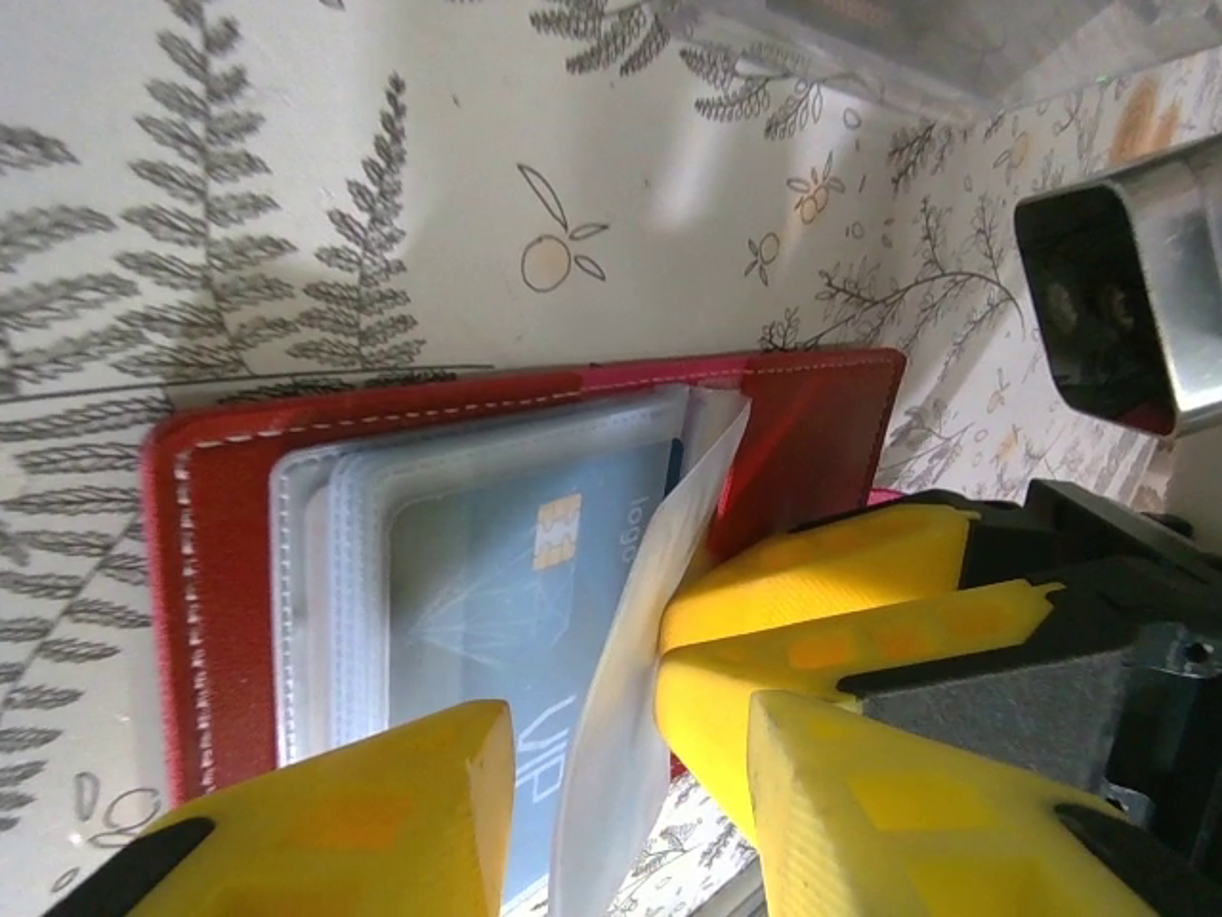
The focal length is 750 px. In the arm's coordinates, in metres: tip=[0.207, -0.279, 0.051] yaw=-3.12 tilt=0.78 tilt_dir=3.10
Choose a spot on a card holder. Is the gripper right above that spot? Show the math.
Card holder: pixel (230, 631)
Going straight down, the gripper lands at: (501, 631)
Offset right in the picture: about -0.033 m
Offset up in the picture: about 0.017 m
Picture right, in the arm's axes = (cos(yaw), sin(yaw)) = (cos(-3.12), sin(-3.12)) = (-1.000, -0.022)
Picture up, in the arm's axes = (-sin(yaw), cos(yaw)) = (0.022, -1.000)
Move = offset right * picture right + offset up * picture up = -0.033 * (-1.000, -0.022) + 0.017 * (0.022, -1.000) = (0.033, -0.016) m
New position = tip + move = (0.207, -0.279) + (0.033, -0.016) = (0.240, -0.295) m
Distance to move = sqrt(0.033^2 + (-0.016)^2) = 0.037 m
Lined up (within 0.02 m)? 0.037 >= 0.02, so no
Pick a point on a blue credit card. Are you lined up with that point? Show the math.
Blue credit card: pixel (476, 574)
Going straight down, the gripper lands at: (501, 631)
Offset right in the picture: about -0.003 m
Offset up in the picture: about 0.012 m
Picture right, in the arm's axes = (cos(yaw), sin(yaw)) = (cos(-3.12), sin(-3.12)) = (-1.000, -0.022)
Picture up, in the arm's axes = (-sin(yaw), cos(yaw)) = (0.022, -1.000)
Move = offset right * picture right + offset up * picture up = -0.003 * (-1.000, -0.022) + 0.012 * (0.022, -1.000) = (0.003, -0.012) m
New position = tip + move = (0.207, -0.279) + (0.003, -0.012) = (0.210, -0.291) m
Distance to move = sqrt(0.003^2 + (-0.012)^2) = 0.012 m
Lined up (within 0.02 m)? 0.012 < 0.02, so yes
